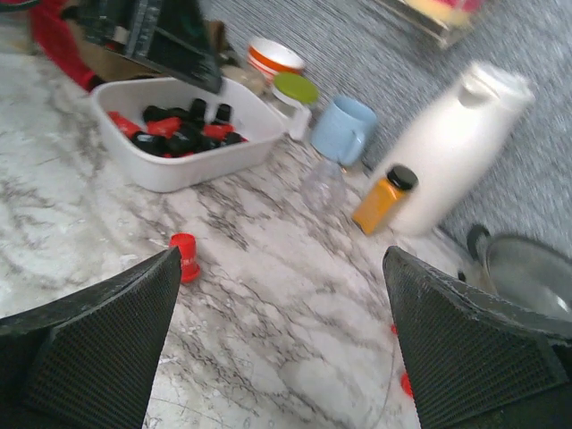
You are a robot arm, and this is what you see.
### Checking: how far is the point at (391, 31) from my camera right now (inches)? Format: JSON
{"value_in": 23.8}

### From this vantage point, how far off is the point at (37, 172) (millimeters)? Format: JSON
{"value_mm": 390}

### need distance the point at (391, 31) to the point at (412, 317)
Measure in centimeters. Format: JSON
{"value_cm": 62.1}

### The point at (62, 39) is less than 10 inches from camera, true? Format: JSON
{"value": false}

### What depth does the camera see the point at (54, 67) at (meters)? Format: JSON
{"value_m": 0.526}

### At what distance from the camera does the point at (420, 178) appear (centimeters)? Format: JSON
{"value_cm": 49.5}

